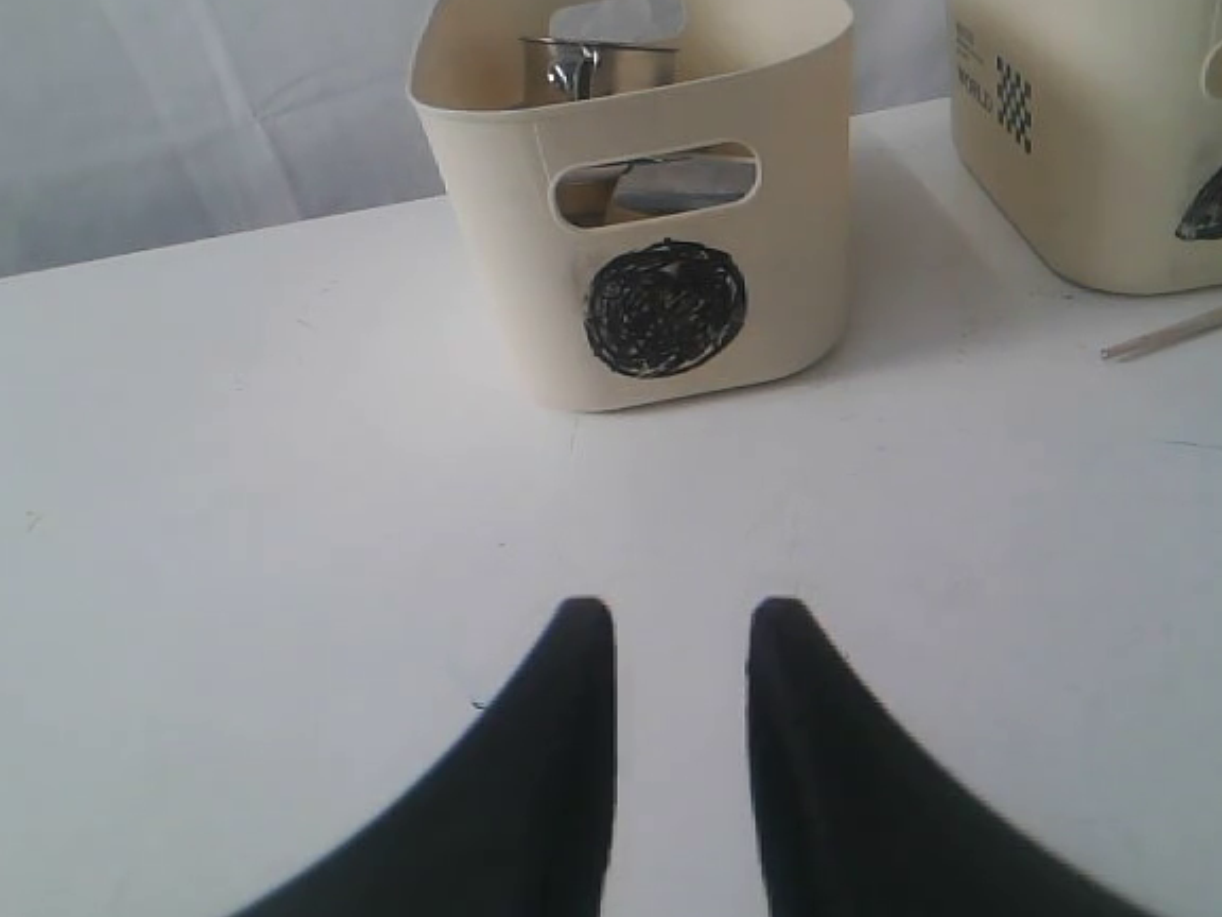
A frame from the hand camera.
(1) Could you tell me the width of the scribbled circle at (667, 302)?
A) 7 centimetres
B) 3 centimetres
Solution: A)
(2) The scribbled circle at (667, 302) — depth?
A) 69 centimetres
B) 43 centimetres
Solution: B)
